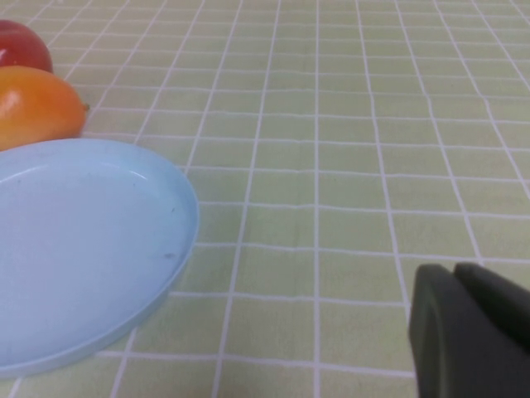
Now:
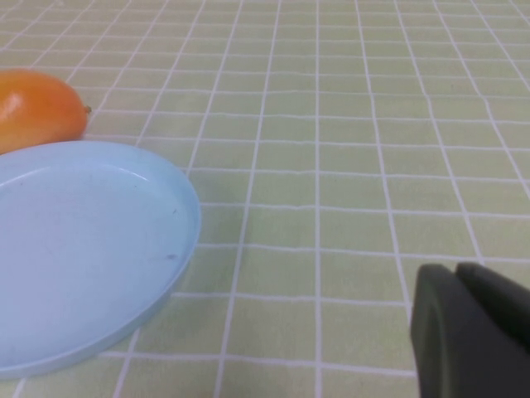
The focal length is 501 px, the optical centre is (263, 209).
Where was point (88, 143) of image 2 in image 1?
[86, 141]
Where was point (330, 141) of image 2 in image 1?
[330, 140]
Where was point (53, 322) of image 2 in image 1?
[50, 320]
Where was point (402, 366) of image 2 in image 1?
[401, 367]
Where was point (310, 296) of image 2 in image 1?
[308, 296]
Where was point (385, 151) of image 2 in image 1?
[385, 150]
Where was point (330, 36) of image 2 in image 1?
[329, 34]
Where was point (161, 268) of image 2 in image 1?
[159, 267]
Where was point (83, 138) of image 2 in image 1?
[81, 135]
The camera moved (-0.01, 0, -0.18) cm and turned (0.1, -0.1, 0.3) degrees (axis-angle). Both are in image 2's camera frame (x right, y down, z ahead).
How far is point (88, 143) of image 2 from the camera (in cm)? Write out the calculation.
In image 1: (86, 141)
Lens distortion: small
With the camera's turn undone = (86, 141) rotated by (-0.1, 0.1, -0.3) degrees = (87, 143)
Parallax in x = 87 - 88 = -1 px, too small to triangulate
Depth by eye ~ 37.4 cm
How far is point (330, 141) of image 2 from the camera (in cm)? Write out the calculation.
In image 1: (330, 140)
Lens distortion: small
With the camera's turn undone = (330, 140) rotated by (-0.1, 0.1, -0.3) degrees = (331, 141)
Parallax in x = 331 - 330 = 1 px, too small to triangulate
Depth by eye ~ 41.9 cm
